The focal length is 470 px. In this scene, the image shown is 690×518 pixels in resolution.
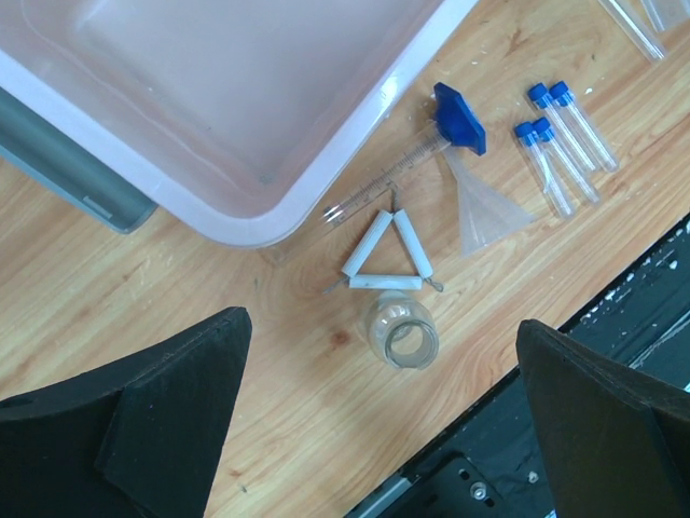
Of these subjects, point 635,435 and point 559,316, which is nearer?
point 635,435

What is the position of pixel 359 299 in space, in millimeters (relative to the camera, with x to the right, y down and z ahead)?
(12, 31, 355)

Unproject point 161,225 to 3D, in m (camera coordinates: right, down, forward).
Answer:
(-0.128, -0.024, 0.337)

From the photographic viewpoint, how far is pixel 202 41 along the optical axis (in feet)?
1.057

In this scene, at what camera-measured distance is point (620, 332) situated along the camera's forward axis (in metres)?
0.377

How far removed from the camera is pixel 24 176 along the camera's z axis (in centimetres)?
32.6

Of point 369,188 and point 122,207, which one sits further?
point 369,188

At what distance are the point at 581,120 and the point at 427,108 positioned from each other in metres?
0.124

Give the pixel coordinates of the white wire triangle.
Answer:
(384, 283)

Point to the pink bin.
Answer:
(343, 145)

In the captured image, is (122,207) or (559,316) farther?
(559,316)

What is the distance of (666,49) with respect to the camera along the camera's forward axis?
0.353 metres

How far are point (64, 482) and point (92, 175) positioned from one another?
6.65 inches

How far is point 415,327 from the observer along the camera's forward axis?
11.53 inches

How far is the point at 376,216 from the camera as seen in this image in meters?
0.344

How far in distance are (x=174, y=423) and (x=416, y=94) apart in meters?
0.300

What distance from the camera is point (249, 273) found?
346 mm

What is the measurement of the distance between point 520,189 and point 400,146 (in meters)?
0.102

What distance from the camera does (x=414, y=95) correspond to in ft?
1.119
